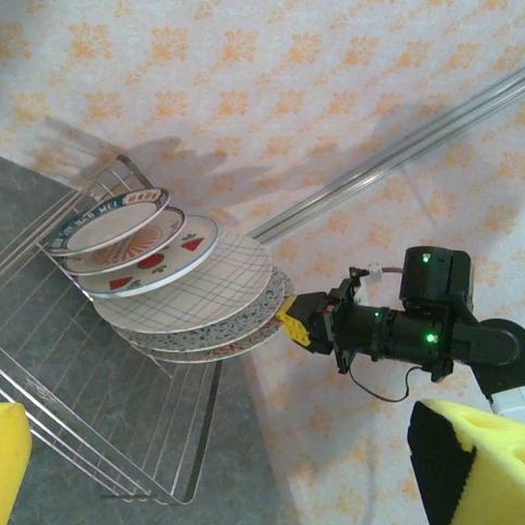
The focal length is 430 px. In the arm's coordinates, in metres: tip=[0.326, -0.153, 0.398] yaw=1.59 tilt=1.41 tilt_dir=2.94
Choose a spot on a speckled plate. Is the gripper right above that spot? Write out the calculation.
Speckled plate: pixel (213, 336)
Where the gripper would land: left of the image
Error right in the image ~ 0.248 m
Error up in the image ~ 0.279 m
Image right, in the arm's axes = (cos(yaw), sin(yaw)) = (cos(1.59), sin(1.59)) = (-0.019, 1.000)
Image up, in the arm's axes = (-sin(yaw), cos(yaw)) = (-1.000, -0.019)
Move = error right * image right + error up * image up = 0.248 * (-0.019, 1.000) + 0.279 * (-1.000, -0.019) = (-0.284, 0.243) m
Target = tip + move = (0.326, -0.153) + (-0.284, 0.243) = (0.042, 0.090) m
Distance to move = sqrt((-0.284)**2 + 0.243**2) = 0.374 m
Lined up (within 0.02 m)? 0.374 >= 0.02, so no
